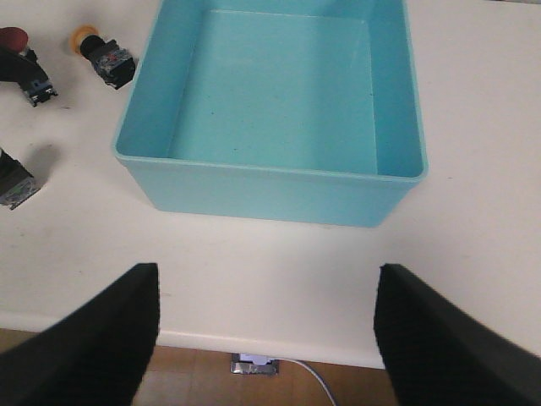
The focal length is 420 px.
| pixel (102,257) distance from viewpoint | 15.0 inches |
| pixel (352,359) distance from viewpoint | 13.7 inches |
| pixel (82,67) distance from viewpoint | 19.1 inches |
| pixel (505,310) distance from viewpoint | 14.7 inches |
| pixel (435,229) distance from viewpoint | 16.0 inches |
